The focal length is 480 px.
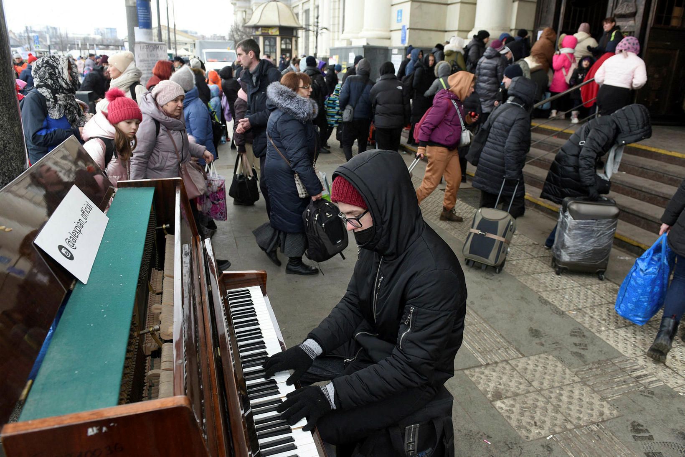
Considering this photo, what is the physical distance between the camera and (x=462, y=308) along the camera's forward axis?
6.71 ft

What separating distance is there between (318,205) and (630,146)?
5606 mm

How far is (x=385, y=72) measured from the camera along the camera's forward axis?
8.09 meters

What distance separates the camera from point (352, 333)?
2443mm

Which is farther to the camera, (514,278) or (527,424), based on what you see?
(514,278)

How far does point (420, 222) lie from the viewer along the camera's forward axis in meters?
2.10

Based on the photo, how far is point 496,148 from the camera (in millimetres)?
5473

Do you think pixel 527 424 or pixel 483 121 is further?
pixel 483 121

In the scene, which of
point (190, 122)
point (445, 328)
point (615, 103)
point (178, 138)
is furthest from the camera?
point (190, 122)

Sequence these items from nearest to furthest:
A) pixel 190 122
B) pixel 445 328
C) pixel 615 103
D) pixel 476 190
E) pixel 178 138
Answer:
pixel 445 328
pixel 178 138
pixel 615 103
pixel 190 122
pixel 476 190

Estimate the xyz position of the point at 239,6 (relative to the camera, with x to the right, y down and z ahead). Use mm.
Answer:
(-13932, -30134, 65375)

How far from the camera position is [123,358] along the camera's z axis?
1.25 meters

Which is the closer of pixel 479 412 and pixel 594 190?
pixel 479 412

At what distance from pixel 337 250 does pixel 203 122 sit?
2809 millimetres

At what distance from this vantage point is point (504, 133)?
5.36 m

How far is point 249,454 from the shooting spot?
5.21 feet

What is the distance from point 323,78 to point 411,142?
2529mm

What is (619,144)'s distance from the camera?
489 cm

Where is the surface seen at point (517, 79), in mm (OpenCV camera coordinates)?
(1927, -1640, 5293)

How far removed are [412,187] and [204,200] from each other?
12.1 feet

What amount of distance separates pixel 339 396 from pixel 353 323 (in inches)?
19.4

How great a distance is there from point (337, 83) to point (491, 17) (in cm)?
401

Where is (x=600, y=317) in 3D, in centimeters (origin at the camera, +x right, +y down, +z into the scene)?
(229, 79, 428)
